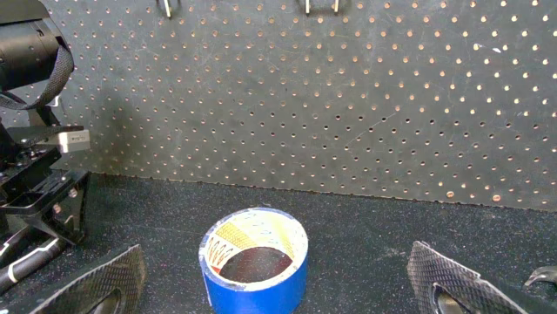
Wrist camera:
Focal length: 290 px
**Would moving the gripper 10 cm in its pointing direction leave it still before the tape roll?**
Yes

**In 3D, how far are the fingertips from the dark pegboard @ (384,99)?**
Estimated at 26.1 cm.

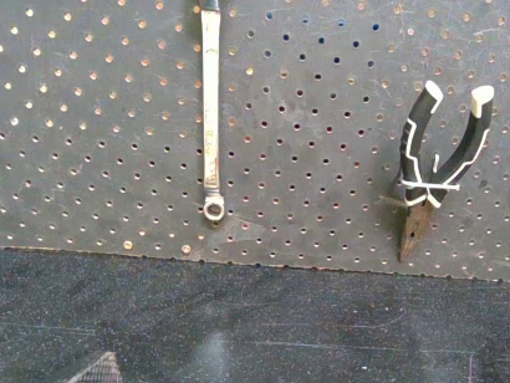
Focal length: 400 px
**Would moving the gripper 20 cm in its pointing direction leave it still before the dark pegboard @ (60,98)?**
Yes

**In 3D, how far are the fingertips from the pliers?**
Estimated at 24.1 cm.

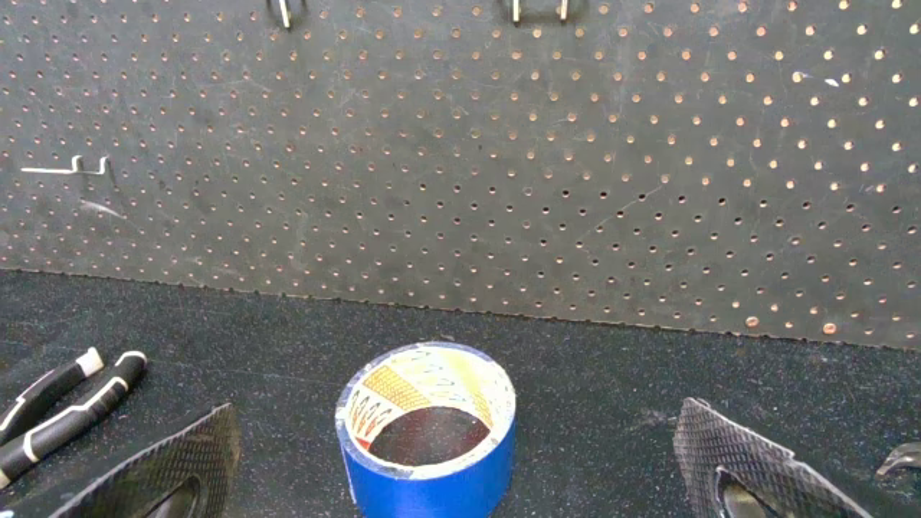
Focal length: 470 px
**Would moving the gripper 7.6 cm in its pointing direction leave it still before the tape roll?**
Yes

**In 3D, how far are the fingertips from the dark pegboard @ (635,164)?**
Estimated at 26.1 cm.

